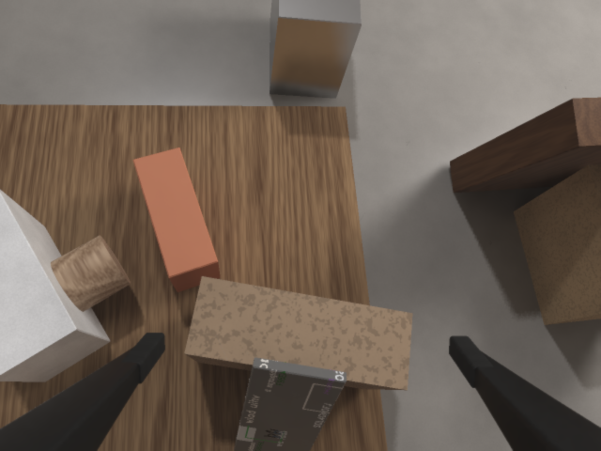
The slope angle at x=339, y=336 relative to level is 0 deg.
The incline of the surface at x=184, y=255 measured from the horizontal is 0 deg.
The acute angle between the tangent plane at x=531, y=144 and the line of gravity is 0 deg.
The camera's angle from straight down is 20 deg.
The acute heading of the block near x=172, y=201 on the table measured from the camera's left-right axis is 69 deg.
